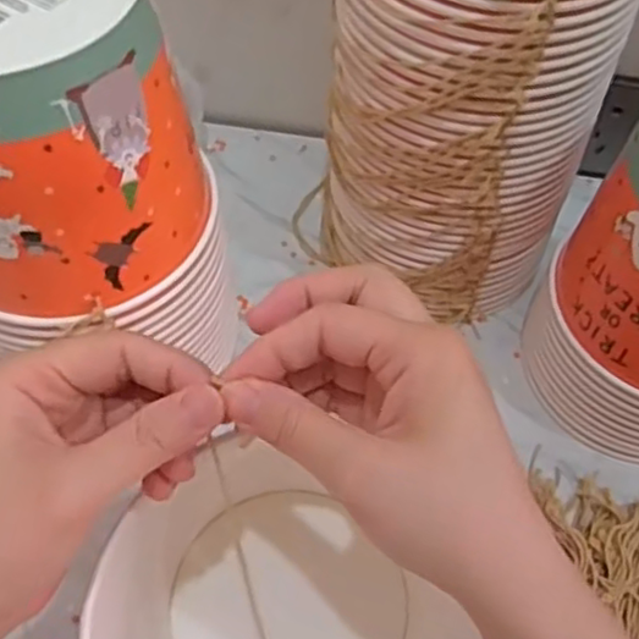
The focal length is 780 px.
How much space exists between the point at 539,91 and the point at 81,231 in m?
0.238

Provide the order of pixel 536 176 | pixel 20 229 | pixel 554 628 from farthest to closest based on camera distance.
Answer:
pixel 536 176 > pixel 20 229 > pixel 554 628

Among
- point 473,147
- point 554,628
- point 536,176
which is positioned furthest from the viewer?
point 536,176

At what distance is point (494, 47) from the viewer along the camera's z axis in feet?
1.244

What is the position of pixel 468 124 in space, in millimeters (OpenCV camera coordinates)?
(79, -102, 419)

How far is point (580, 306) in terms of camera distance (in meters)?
0.461

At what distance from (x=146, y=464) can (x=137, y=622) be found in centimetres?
13.6

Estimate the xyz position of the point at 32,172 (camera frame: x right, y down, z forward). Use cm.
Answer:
(-12.1, -6.1, 34.6)

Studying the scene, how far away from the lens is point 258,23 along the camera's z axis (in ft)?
1.981

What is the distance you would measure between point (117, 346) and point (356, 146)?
24.4cm

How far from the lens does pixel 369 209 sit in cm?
50.3

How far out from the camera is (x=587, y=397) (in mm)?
506

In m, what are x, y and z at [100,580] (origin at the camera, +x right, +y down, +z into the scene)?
(-0.086, 0.104, 0.307)

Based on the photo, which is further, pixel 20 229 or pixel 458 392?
pixel 20 229

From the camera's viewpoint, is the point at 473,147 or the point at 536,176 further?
the point at 536,176

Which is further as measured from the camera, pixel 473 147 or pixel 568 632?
pixel 473 147

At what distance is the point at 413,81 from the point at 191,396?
0.220 m

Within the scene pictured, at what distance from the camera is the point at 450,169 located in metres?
0.445

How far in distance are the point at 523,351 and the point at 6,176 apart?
35.5 centimetres

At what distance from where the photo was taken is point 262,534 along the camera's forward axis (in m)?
0.440

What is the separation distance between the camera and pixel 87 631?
11.87 inches

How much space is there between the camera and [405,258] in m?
0.520

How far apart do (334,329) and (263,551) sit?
8.04 inches
